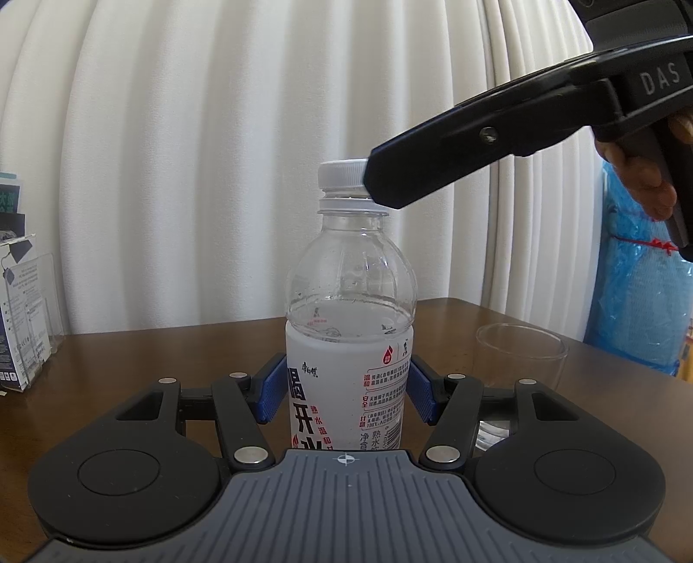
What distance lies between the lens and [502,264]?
717 millimetres

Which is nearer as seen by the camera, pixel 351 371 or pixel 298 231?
pixel 351 371

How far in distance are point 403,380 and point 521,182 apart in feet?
2.416

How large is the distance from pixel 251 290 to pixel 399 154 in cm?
46.2

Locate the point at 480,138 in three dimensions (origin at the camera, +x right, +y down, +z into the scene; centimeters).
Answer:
(3.5, -3.8, 7.4)

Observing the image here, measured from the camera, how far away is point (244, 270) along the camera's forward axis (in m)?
0.496

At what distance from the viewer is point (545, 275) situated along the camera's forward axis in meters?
0.859

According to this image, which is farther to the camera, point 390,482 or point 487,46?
point 487,46

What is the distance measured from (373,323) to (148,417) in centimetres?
8.5

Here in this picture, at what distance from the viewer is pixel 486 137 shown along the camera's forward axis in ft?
0.239

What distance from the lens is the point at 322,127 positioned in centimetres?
51.2

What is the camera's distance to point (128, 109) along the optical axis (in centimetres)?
35.0

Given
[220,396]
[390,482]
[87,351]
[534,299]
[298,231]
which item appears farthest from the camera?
[534,299]

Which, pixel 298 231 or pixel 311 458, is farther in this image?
pixel 298 231

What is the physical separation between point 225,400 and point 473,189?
738mm

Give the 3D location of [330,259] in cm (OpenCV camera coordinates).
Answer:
(-0.7, -1.0, 12.4)

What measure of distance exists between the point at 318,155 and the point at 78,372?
1.601ft

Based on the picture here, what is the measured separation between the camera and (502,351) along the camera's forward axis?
0.193 metres

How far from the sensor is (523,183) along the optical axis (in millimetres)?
679

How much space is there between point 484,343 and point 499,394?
12.6cm

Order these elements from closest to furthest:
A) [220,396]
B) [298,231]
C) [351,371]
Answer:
[220,396] → [351,371] → [298,231]

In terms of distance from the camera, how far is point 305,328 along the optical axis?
12.4 cm

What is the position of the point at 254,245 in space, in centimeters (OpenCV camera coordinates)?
(-14.9, -6.5, 49.8)
